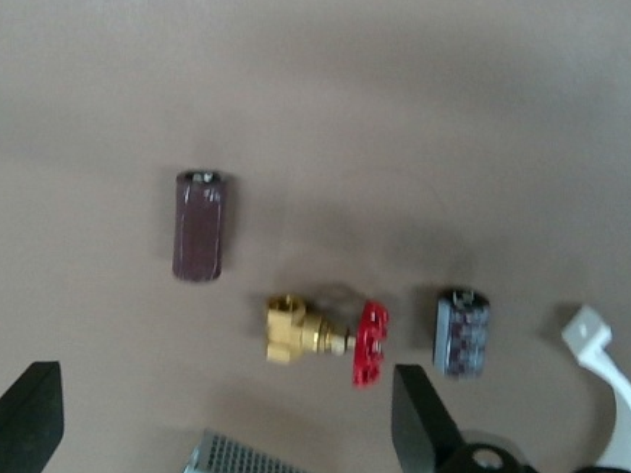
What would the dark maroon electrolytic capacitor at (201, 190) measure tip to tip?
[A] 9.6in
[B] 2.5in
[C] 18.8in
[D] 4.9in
B
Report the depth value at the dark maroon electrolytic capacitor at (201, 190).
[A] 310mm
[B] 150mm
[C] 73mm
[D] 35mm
A
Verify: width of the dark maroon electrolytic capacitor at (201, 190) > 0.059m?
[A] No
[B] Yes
A
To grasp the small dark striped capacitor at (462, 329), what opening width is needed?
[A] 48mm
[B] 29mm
B
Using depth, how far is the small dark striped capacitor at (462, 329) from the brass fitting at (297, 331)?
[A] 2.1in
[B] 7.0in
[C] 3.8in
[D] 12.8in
C
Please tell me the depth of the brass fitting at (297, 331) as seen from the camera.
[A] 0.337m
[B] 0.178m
A
